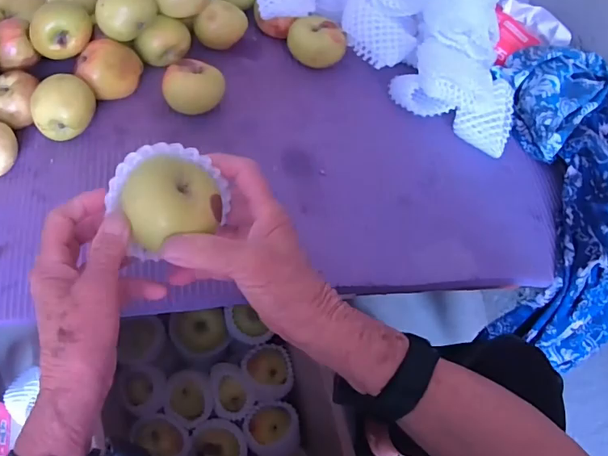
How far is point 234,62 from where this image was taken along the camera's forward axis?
1.777ft

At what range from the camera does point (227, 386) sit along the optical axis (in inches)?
26.84

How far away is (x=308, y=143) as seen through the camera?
0.501 metres

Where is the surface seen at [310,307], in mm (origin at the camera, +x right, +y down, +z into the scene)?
(4, 48, 304)

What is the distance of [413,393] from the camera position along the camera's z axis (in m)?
0.306

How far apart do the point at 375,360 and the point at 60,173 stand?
1.136ft

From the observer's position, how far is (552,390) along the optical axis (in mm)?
373

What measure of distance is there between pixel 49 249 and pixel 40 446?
0.405 ft

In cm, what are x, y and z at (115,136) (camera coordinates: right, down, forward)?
(-18.6, -9.9, 47.5)

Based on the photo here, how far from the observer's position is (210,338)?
699 mm

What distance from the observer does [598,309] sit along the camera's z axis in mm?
494

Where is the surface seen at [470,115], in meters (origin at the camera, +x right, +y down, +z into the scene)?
(0.187, -0.128, 0.518)

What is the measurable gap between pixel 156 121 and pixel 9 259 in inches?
8.02

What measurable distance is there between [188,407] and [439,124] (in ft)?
1.688

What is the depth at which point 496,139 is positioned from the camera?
518 millimetres

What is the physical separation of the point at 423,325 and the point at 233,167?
658 mm

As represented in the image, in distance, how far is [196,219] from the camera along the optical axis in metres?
0.303
